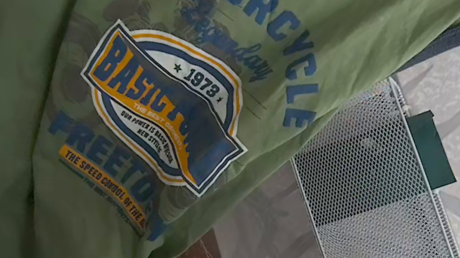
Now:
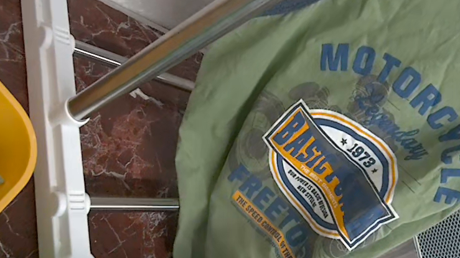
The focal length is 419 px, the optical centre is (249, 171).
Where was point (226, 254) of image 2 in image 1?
[58, 224]
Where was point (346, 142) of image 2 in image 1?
[180, 68]
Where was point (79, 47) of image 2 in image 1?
out of view
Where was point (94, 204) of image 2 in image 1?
out of view
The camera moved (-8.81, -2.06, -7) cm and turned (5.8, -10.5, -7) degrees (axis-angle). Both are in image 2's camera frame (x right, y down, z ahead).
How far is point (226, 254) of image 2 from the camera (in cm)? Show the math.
Same point in image 1: (58, 224)
Lens distortion: small, but non-square pixels can throw off triangulation
Estimated depth: about 49.6 cm
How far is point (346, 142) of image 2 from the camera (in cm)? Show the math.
Same point in image 1: (180, 68)
Lens distortion: small, but non-square pixels can throw off triangulation
Estimated depth: about 45.5 cm
